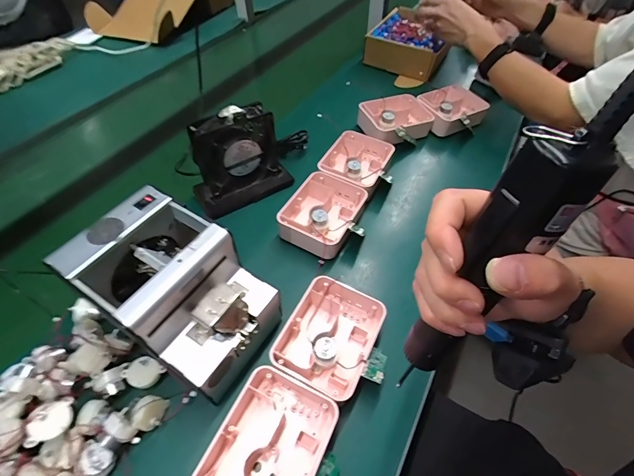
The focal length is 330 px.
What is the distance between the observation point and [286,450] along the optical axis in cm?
34.5

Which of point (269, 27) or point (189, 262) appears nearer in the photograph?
point (189, 262)

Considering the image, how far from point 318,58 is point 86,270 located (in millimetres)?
963

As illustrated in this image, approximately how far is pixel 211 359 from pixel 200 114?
23.31 inches

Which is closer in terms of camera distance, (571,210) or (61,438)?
(571,210)

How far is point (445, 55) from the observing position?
884mm

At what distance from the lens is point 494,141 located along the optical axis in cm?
66.3

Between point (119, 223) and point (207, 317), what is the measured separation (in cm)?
13.1

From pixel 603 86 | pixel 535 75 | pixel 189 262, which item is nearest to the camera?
pixel 189 262

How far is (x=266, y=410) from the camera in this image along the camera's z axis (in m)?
0.364

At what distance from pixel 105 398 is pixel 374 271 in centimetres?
35.9

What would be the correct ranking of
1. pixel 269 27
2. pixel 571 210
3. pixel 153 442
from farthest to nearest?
pixel 269 27
pixel 153 442
pixel 571 210

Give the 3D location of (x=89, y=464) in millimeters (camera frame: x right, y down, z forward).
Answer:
(-214, 212, 312)

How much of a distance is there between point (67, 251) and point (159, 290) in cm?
10.1

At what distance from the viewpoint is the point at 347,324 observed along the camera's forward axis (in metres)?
0.430

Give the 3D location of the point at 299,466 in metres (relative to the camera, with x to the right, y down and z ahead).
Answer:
(-0.017, 0.232, 0.338)

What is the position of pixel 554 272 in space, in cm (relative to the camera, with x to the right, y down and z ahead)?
(11.4, 1.7, 16.0)

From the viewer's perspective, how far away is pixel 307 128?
843mm

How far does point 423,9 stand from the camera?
2.311 feet

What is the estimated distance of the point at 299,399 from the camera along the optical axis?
375mm

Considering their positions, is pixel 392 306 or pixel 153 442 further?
pixel 392 306

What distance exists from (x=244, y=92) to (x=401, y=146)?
0.876 meters

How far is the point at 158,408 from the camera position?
357 millimetres
